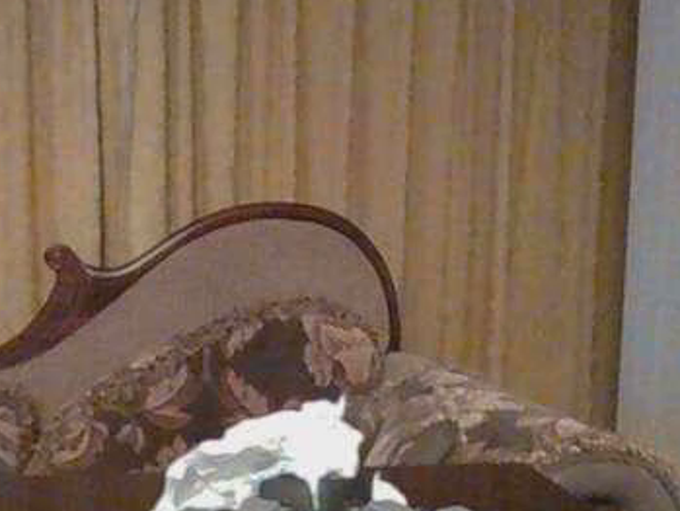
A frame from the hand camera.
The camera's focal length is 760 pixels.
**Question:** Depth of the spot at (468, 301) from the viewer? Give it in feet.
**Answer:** 8.4 ft

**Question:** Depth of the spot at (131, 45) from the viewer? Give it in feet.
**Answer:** 7.3 ft

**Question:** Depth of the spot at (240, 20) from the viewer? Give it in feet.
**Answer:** 7.7 ft

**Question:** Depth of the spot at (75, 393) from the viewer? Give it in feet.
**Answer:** 5.3 ft

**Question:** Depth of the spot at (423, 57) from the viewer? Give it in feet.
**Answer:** 8.2 ft

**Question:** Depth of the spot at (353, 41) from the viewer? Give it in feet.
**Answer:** 8.0 ft

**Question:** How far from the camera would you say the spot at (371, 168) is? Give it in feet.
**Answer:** 8.1 ft

